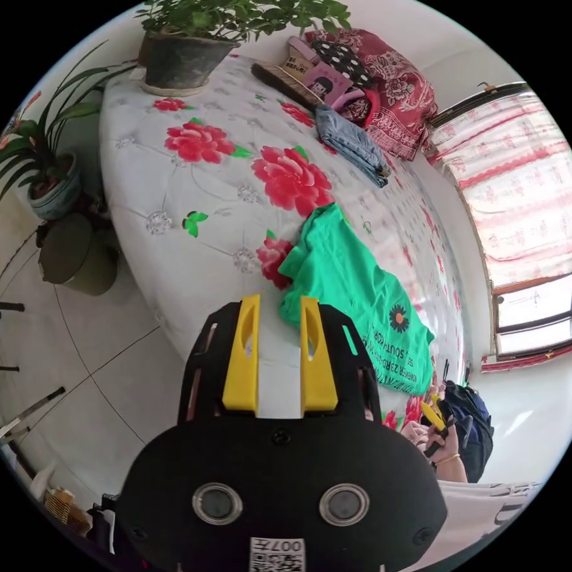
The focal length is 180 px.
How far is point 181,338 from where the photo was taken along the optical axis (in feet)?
0.66

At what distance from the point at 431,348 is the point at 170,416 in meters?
1.46

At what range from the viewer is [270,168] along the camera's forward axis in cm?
33.9

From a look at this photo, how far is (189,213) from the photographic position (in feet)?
0.74

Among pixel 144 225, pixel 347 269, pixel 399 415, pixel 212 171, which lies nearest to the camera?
pixel 144 225

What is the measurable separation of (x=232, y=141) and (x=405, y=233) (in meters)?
0.78

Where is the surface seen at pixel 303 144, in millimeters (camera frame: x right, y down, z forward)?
(52, -418, 435)

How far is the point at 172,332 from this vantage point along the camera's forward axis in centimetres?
20.1

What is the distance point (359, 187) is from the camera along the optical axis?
1.779 ft

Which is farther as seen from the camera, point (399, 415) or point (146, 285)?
point (399, 415)

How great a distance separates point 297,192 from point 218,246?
0.23 m

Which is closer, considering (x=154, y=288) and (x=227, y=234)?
(x=154, y=288)

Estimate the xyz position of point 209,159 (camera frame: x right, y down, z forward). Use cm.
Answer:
(-14.0, -23.4, 26.7)

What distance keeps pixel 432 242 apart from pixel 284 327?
4.589ft

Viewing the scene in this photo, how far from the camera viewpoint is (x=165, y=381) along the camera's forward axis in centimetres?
81.2

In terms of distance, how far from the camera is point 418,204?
109.1 cm

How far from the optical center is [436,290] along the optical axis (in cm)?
85.6

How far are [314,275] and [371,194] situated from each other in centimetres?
53.6

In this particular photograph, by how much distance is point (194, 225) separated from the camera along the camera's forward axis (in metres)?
0.23

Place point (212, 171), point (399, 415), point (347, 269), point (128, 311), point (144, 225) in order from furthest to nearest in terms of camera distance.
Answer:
point (128, 311)
point (399, 415)
point (347, 269)
point (212, 171)
point (144, 225)

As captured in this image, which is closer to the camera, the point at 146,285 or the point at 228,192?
the point at 146,285

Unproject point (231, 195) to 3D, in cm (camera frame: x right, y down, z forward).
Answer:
(-9.1, -15.2, 27.4)

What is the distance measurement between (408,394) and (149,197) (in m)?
0.83
